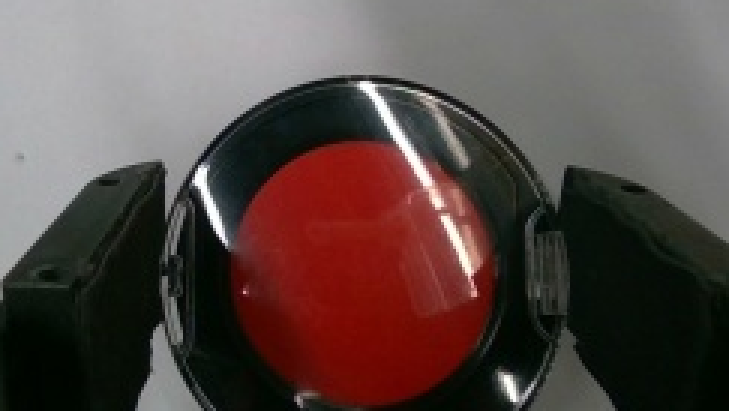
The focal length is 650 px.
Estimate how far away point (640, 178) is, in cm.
12.4
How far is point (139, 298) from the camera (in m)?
0.08
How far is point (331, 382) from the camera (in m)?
0.08
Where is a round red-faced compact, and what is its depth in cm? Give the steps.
Location: (364, 271)
Endpoints: (163, 283), (559, 283)
Apparent span = 559 - 163 = 396 px
Real span: about 5.1 cm
Depth = focal length * real span / apparent span = 650 * 5.1 / 396 = 8.4 cm
